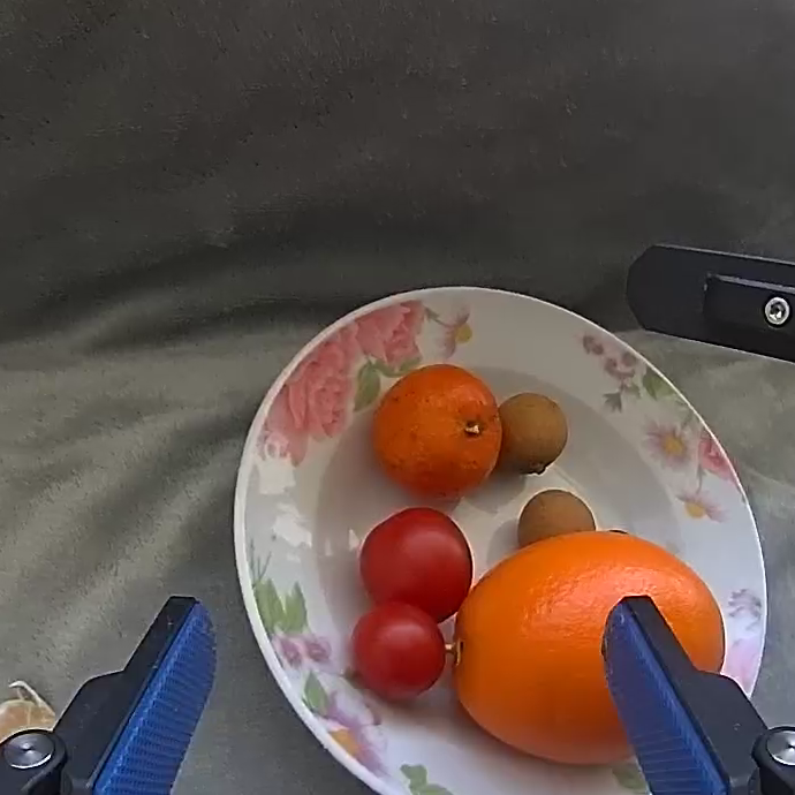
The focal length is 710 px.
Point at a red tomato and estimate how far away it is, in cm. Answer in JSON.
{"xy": [401, 652], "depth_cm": 17.3}
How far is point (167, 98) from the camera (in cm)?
17.6
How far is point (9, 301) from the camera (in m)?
0.218
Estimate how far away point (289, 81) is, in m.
0.183
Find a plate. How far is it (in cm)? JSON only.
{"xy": [644, 460], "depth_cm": 25.2}
